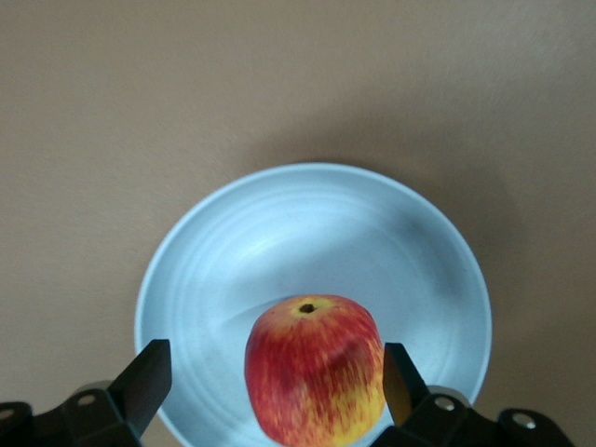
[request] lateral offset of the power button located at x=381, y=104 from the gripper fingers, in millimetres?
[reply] I can't see the power button here.
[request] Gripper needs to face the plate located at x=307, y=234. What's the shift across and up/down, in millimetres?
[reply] Translate 14 millimeters to the right and 54 millimeters up.
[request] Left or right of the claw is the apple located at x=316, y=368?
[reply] It's right for the apple located at x=316, y=368.
